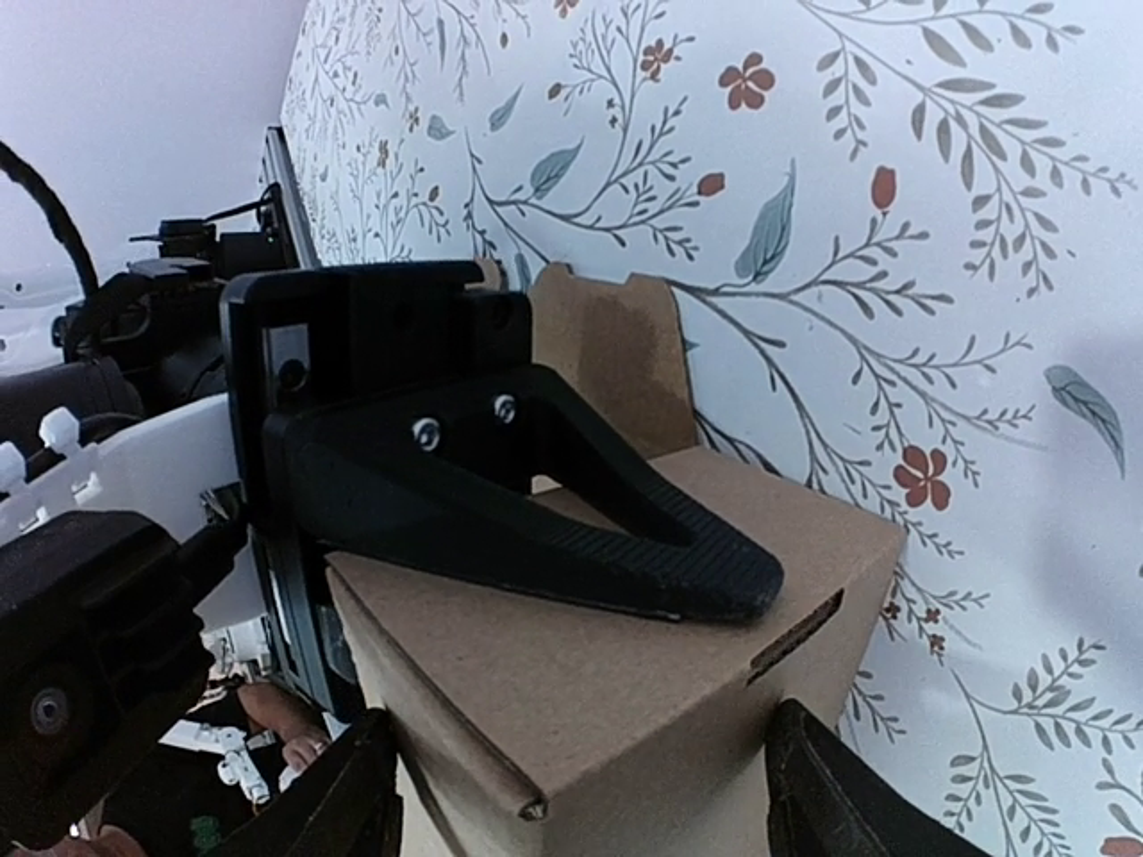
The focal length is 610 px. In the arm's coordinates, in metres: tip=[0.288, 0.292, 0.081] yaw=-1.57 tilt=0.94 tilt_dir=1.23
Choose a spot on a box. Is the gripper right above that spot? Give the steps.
Box: at (568, 731)
Where the gripper would land: (581, 739)
Error right in the picture ≈ 0.015 m (measured parallel to the ground, though from here the point appears left of the landing spot)
Error up in the picture ≈ 0.017 m
Picture right, in the arm's axes = (cos(yaw), sin(yaw)) = (cos(-1.57), sin(-1.57)) = (0.001, -1.000)
Picture up, in the arm's axes = (-sin(yaw), cos(yaw)) = (1.000, 0.001)
Move = error right × picture right + error up × picture up = 0.015 × (0.001, -1.000) + 0.017 × (1.000, 0.001) = (0.017, -0.015) m
Goal = tip + move = (0.288, 0.292) + (0.017, -0.015) = (0.305, 0.277) m
Length of the move = √(0.017² + (-0.015)²) = 0.023 m
Lined up (within 0.02 m)? 0.023 ≥ 0.02, so no
